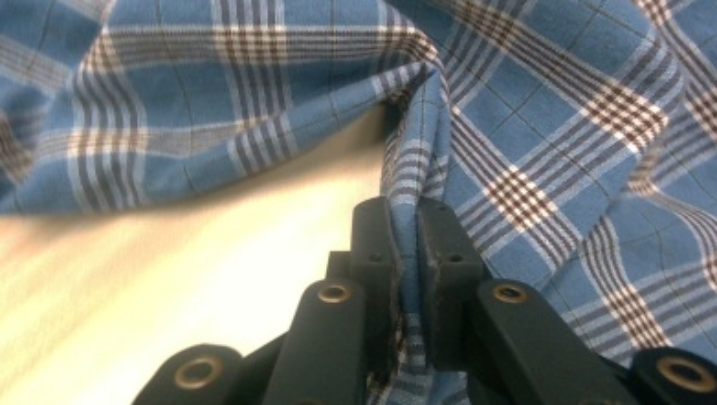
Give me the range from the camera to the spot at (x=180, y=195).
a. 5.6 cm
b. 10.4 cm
b
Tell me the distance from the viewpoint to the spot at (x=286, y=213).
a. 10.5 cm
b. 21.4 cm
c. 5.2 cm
a
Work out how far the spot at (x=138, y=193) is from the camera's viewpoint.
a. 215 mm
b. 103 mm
b
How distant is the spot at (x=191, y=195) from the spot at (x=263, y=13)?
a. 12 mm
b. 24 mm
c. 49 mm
c
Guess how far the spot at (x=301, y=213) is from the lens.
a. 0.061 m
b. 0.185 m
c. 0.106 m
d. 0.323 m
c
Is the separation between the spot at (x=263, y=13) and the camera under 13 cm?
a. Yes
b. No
a
